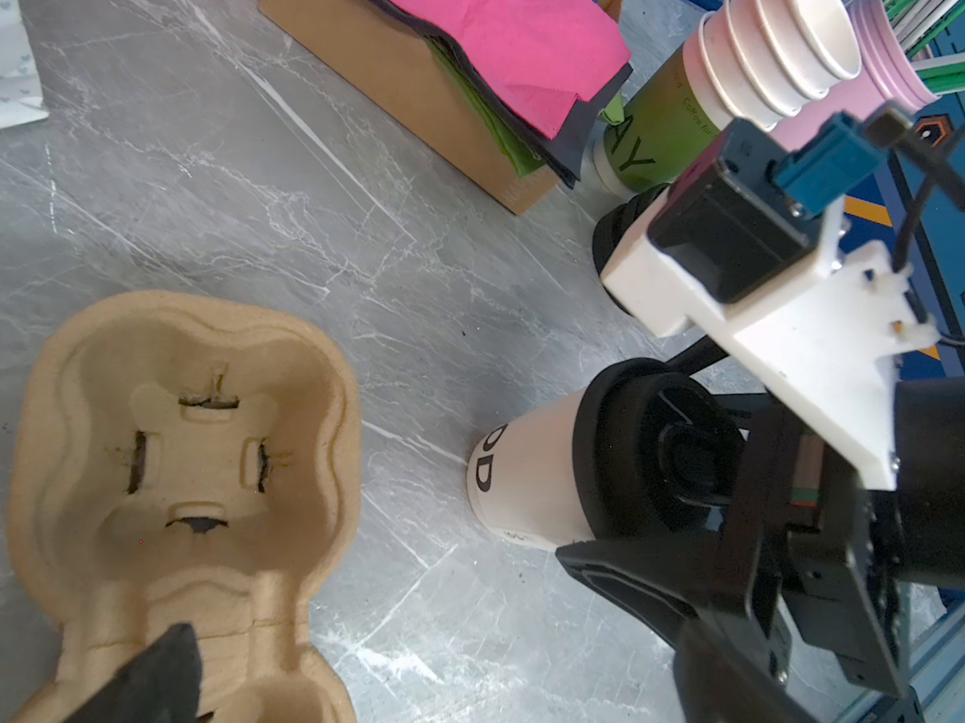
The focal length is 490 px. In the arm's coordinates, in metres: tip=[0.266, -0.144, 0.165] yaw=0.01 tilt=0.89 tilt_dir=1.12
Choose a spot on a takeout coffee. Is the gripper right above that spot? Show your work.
Takeout coffee: pixel (531, 472)
Spot straight below the gripper: (308, 602)
Error right in the picture ≈ 0.101 m
Error up in the picture ≈ 0.046 m
Picture right, in the arm's axes = (cos(yaw), sin(yaw)) = (cos(0.01), sin(0.01)) = (1.000, 0.010)
Picture up, in the arm's axes = (-sin(yaw), cos(yaw)) = (-0.010, 1.000)
Move = error right · picture right + error up · picture up = 0.101 · (1.000, 0.010) + 0.046 · (-0.010, 1.000) = (0.101, 0.047) m
New position = tip + move = (0.266, -0.144) + (0.101, 0.047) = (0.367, -0.097) m
Length of the move = √(0.101² + 0.047²) = 0.111 m
Lined up (within 0.02 m)? 0.111 ≥ 0.02, so no
